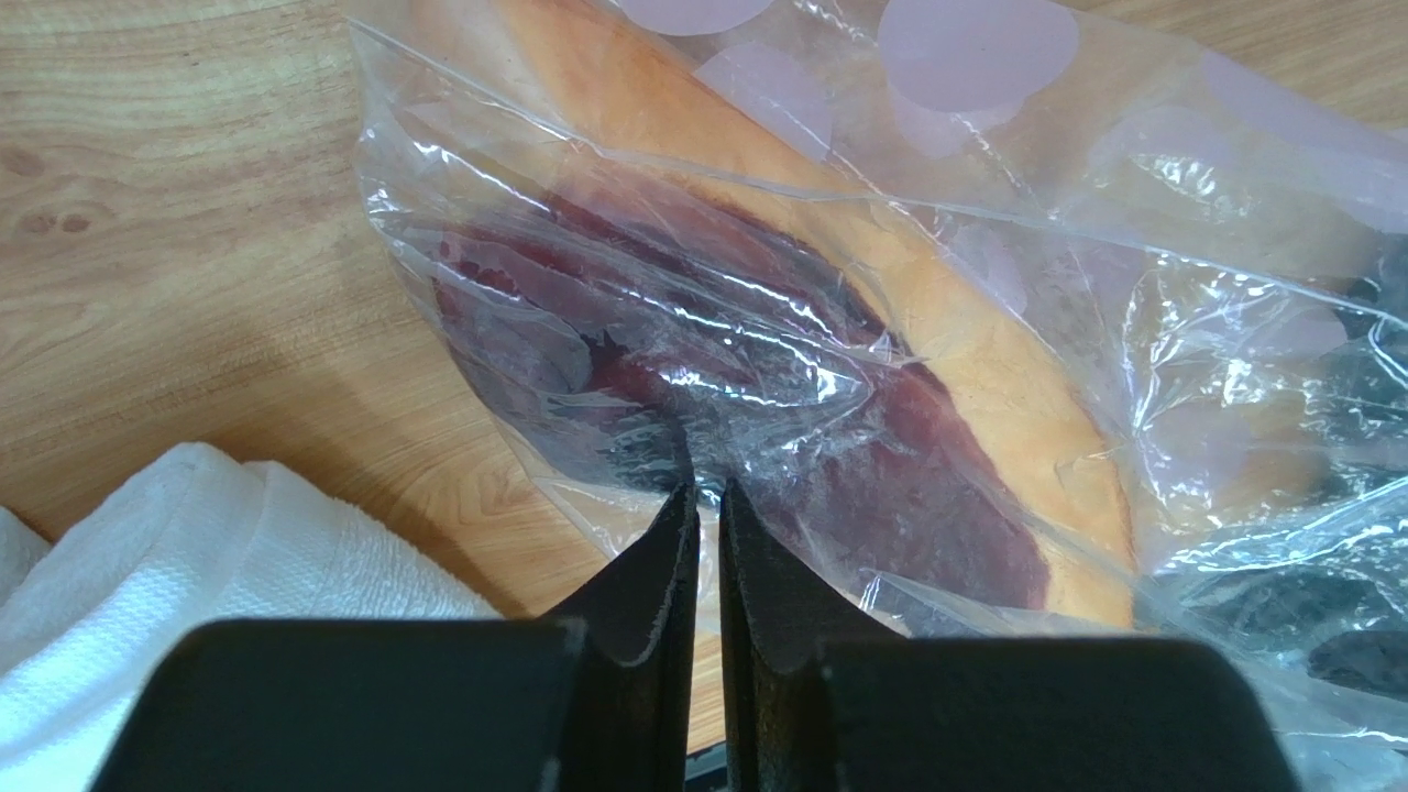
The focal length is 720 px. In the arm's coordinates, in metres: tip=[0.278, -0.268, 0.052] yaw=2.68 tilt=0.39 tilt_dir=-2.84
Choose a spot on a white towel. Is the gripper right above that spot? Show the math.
White towel: pixel (217, 540)
Going straight down, the gripper lands at: (696, 460)
Gap right in the picture ≈ -0.089 m
Gap up in the picture ≈ 0.010 m (measured in the arm's xy plane; from this camera angle, the point appears below the landing spot)
Picture right, in the arm's axes = (cos(yaw), sin(yaw)) = (cos(2.68), sin(2.68)) = (-0.895, 0.445)
Picture up, in the arm's axes = (-sin(yaw), cos(yaw)) = (-0.445, -0.895)
Move = gap right × picture right + gap up × picture up = -0.089 × (-0.895, 0.445) + 0.010 × (-0.445, -0.895) = (0.075, -0.049) m
Target = tip + move = (0.278, -0.268) + (0.075, -0.049) = (0.353, -0.317) m
Length of the move = √(0.075² + (-0.049)²) = 0.090 m
Lined up (within 0.02 m)? 0.090 ≥ 0.02, so no
